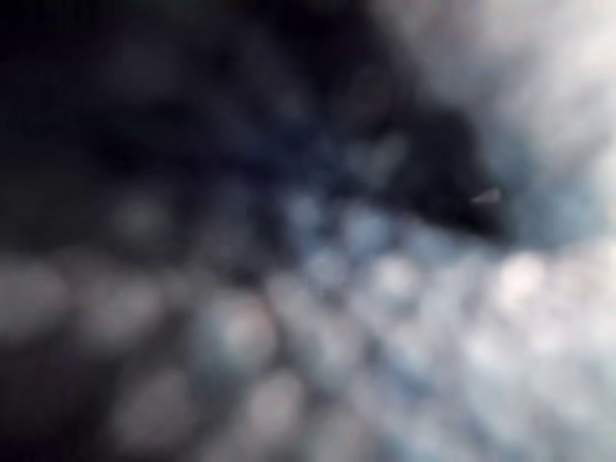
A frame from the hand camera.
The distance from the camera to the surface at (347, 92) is 4.4 cm.
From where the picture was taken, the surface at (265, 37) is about 3.7 cm away.
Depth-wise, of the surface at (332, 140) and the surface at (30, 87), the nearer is the surface at (30, 87).
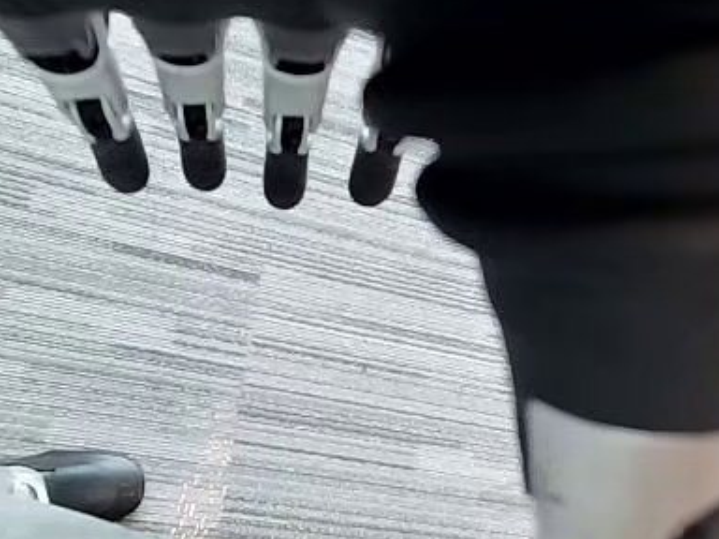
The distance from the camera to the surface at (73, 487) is 45.2 cm.
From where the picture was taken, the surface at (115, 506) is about 48.2 cm away.
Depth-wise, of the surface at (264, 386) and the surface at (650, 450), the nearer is the surface at (650, 450).
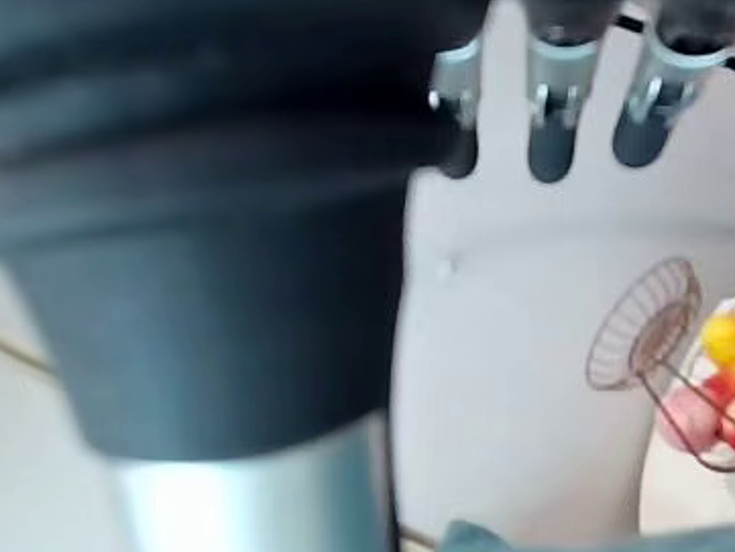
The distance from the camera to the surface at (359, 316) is 9.1 cm.
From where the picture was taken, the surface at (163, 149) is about 7.3 cm away.
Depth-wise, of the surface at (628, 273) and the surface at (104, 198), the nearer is the surface at (104, 198).
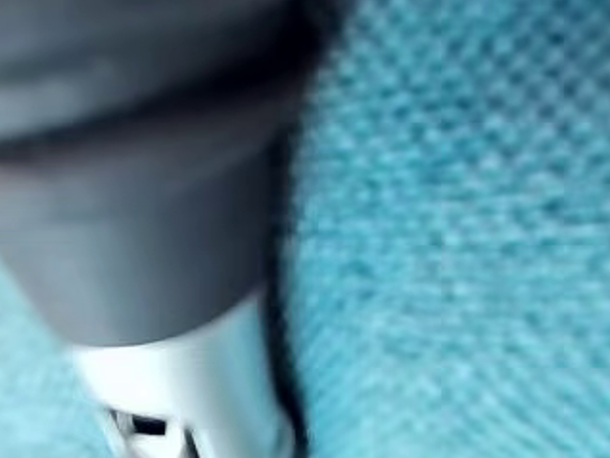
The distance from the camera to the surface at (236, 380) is 8.0 cm.
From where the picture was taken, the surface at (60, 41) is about 6.5 cm away.
